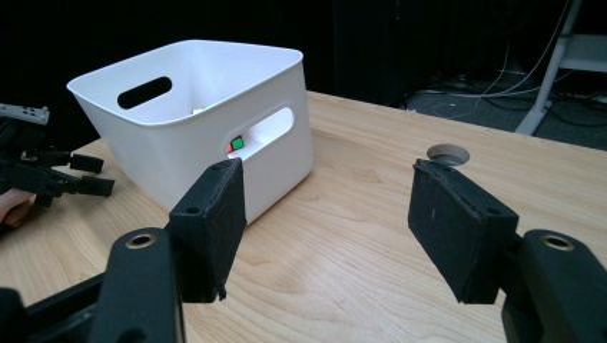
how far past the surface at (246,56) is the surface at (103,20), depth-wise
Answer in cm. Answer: 36.2 cm
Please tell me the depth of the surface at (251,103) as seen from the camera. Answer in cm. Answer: 27.2 cm
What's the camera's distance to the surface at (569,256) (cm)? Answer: 6.1 cm
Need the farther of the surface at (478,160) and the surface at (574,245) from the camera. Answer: The surface at (478,160)
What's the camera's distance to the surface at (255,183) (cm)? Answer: 31.5 cm
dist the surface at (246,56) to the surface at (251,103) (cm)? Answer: 15.5 cm
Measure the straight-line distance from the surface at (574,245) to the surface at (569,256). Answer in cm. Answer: 0.6 cm
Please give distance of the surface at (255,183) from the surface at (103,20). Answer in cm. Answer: 73.5 cm
